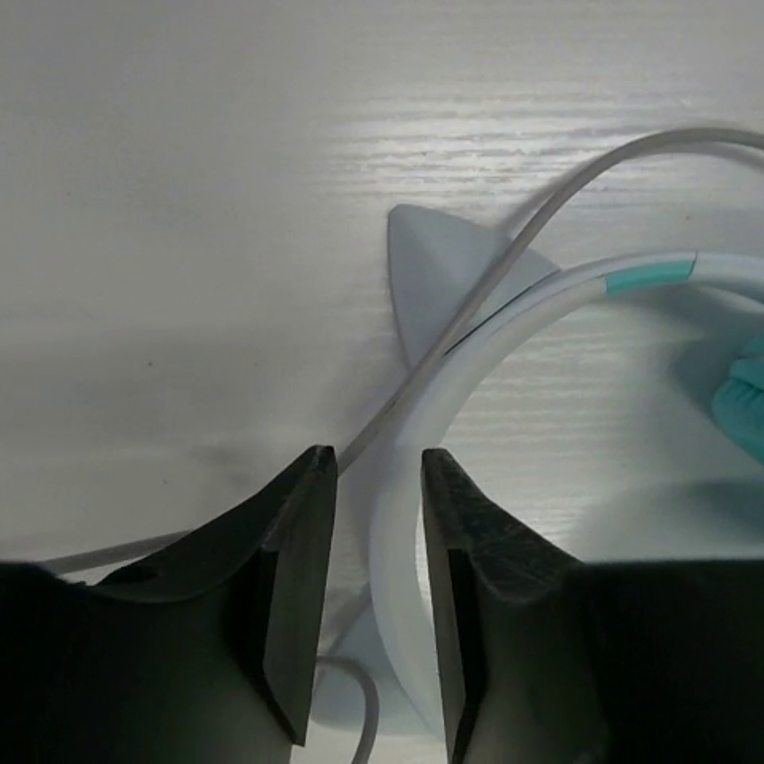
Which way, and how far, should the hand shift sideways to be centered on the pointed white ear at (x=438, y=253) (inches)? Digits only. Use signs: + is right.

0.7

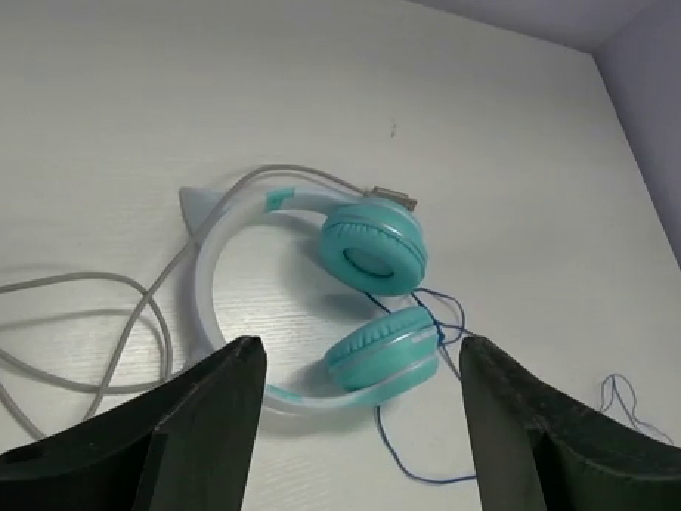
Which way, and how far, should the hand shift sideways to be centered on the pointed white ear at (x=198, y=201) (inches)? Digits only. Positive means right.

-5.2

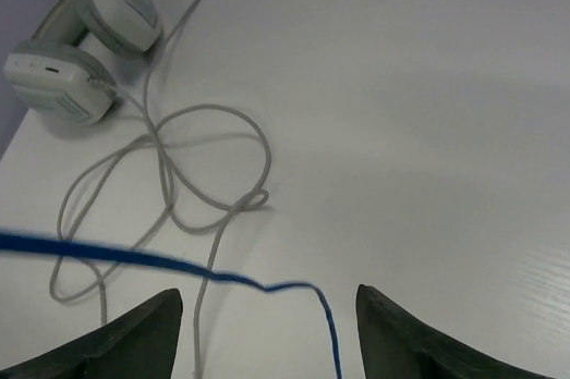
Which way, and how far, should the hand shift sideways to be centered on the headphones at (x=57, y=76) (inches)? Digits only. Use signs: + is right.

-8.1

